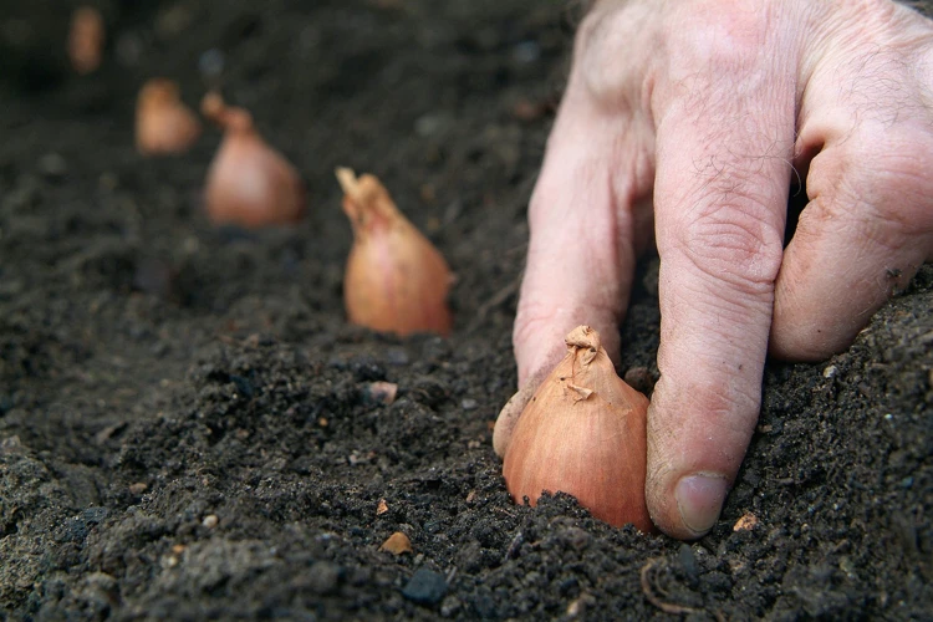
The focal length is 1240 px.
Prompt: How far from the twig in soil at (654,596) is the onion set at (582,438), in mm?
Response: 33

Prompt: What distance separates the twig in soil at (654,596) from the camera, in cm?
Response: 22.6

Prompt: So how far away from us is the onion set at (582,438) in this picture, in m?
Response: 0.241

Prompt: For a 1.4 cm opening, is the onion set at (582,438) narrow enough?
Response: no

